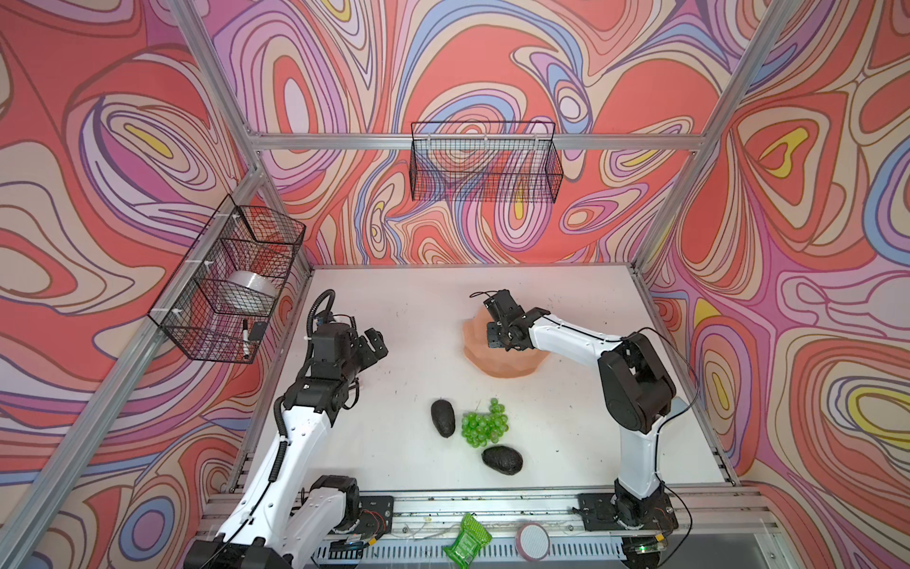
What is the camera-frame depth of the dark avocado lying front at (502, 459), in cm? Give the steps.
True size ≈ 8.8 cm
Edge pixels: (484, 450), (520, 468)
Size in pixels = √((520 - 484)² + (468 - 450)²) = 40 px
Focal length ≈ 350 px
Depth = focal length × true size / size in pixels = 350 × 8.8 / 40 = 77.0 cm
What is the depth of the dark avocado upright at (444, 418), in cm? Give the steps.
True size ≈ 9.6 cm
Edge pixels: (439, 398), (449, 438)
Size in pixels = √((449 - 439)² + (438 - 398)²) = 41 px
Depth = focal length × true size / size in pixels = 350 × 9.6 / 41 = 82.0 cm
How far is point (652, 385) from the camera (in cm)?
54.1
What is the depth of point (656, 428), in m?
0.56
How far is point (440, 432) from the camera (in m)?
0.83
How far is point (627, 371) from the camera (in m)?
0.52
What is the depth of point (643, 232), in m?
1.18
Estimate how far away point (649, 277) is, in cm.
123.8
